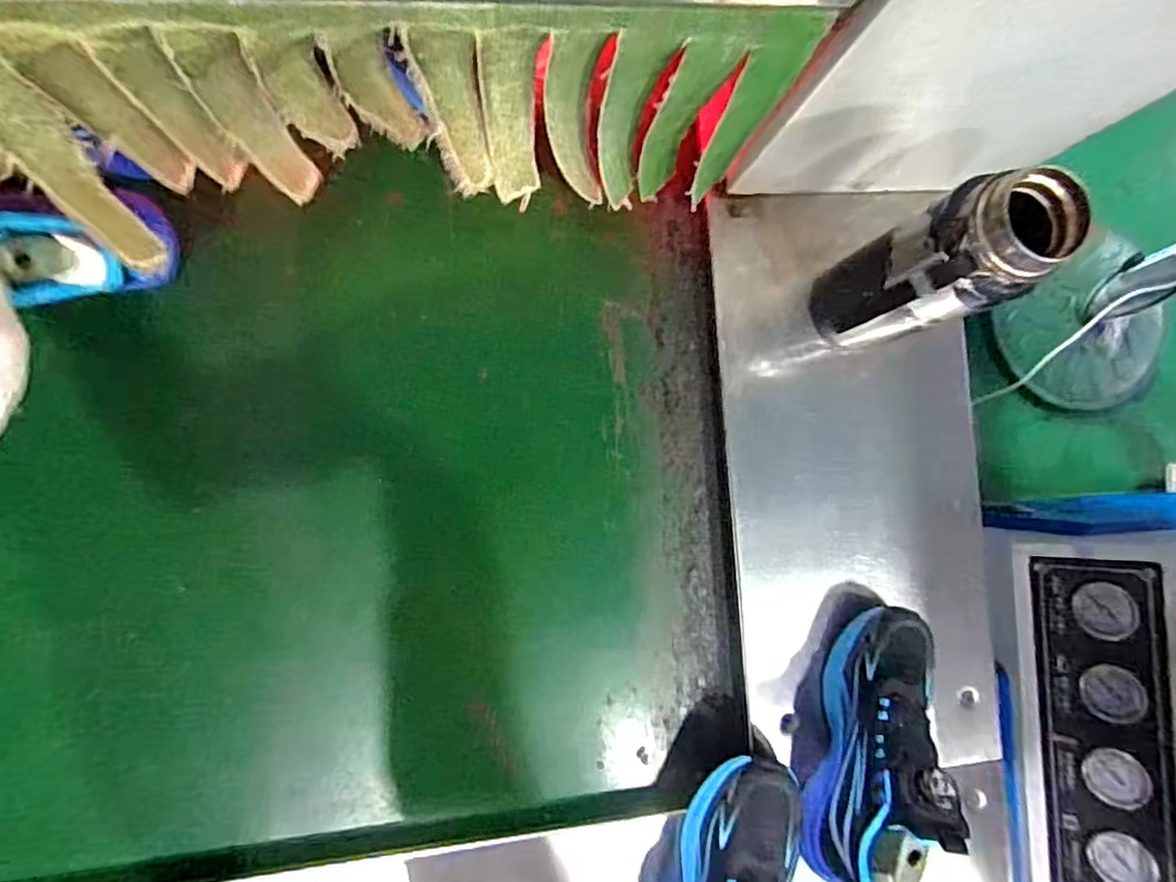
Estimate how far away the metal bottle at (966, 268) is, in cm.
51.6
